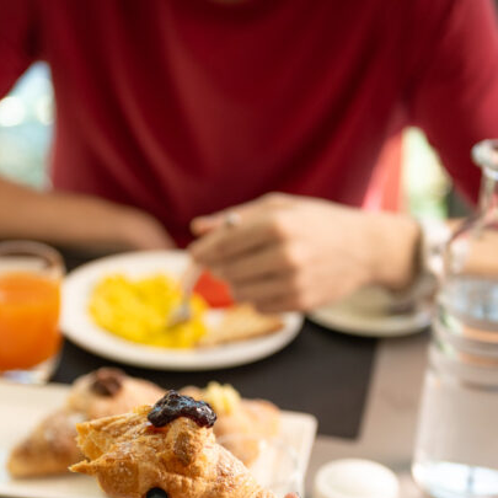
Q: Before I go further, how long is the white plate of scrambled eggs at (140, 312)? Round it.
A: approx. 0.2 metres
Q: Report the depth value at the drinking glass at (19, 309). Round it.
A: approx. 1.4 metres
